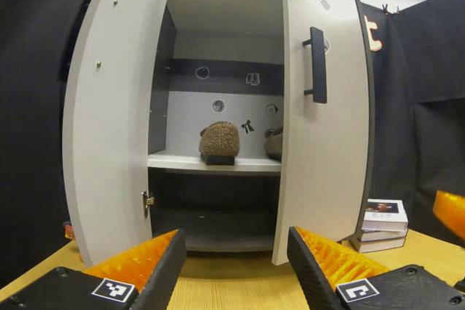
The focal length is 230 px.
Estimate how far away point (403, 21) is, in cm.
98.1
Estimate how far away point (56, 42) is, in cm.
70.2
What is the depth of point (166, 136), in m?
0.740
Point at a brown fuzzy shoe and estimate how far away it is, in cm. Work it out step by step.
Pixel: (220, 134)
Edges: (199, 143), (239, 143)
Size in pixels = 239 - 199 = 40 px
True size ≈ 7.4 cm
Distance = focal length × true size / size in pixels = 230 × 7.4 / 40 = 42.5 cm
